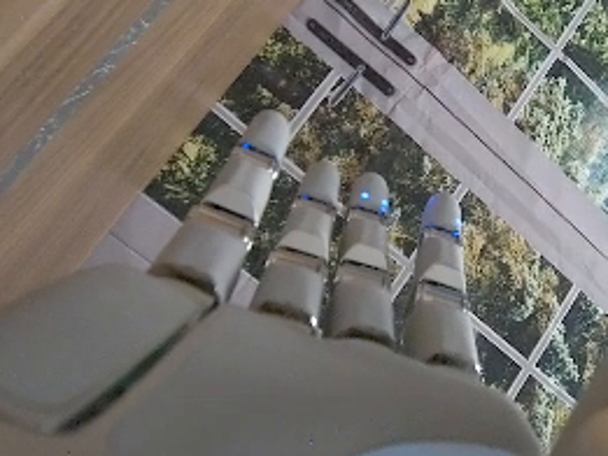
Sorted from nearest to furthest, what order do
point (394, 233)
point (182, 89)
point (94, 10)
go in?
point (94, 10)
point (182, 89)
point (394, 233)

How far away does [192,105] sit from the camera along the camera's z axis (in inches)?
22.01

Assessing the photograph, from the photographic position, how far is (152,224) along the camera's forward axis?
2.033ft

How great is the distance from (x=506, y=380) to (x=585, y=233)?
209 millimetres

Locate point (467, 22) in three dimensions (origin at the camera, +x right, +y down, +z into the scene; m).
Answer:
(0.209, -0.245, 0.630)

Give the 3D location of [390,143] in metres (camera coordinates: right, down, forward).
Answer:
(0.107, -0.095, 0.620)

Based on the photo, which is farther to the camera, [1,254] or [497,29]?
[497,29]

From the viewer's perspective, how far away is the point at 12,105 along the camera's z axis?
310 millimetres

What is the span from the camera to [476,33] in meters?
0.629

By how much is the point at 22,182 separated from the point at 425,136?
40.8cm

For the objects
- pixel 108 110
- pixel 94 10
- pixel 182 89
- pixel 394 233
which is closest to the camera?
pixel 94 10

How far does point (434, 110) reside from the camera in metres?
0.622

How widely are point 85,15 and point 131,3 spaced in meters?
0.036

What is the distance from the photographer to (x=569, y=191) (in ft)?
2.045

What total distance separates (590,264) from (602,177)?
0.110 meters

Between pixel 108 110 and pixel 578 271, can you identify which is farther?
pixel 578 271

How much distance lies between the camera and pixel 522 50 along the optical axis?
0.630 meters

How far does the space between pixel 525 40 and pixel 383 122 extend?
0.222 meters

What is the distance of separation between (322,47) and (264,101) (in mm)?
91

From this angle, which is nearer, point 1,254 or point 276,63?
point 1,254

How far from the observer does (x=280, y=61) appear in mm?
627

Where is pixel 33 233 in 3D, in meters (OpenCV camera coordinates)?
(-0.191, 0.004, 0.450)

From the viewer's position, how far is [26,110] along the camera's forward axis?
325 mm
